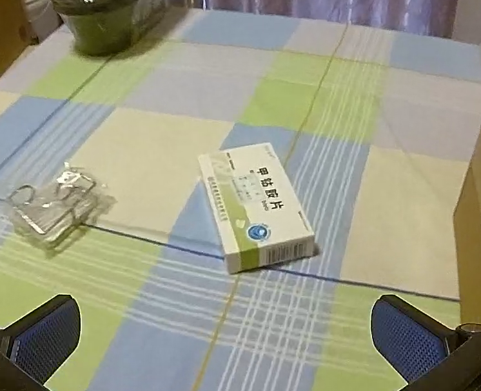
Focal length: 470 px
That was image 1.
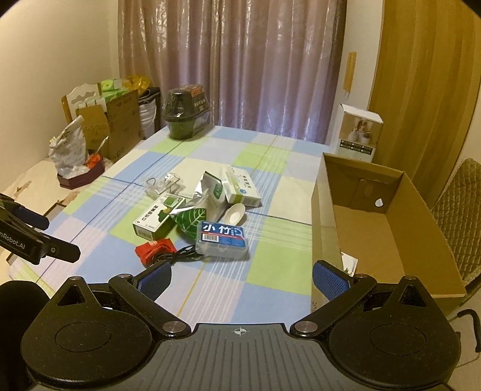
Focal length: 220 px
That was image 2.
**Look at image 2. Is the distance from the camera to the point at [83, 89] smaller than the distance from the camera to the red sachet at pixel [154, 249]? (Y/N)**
N

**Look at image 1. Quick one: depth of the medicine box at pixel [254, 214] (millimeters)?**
381

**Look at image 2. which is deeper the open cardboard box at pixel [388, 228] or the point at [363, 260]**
open cardboard box at pixel [388, 228]

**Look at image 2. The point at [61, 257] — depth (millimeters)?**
166

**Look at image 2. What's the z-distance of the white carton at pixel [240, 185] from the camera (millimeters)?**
492

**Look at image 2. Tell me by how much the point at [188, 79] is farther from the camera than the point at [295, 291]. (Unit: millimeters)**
1130

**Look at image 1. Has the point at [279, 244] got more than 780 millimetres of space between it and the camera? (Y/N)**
N

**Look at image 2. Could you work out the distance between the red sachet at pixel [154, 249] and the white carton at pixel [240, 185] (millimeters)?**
230

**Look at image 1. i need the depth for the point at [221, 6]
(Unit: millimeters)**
1553

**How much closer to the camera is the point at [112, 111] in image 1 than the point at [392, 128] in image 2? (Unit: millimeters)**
120

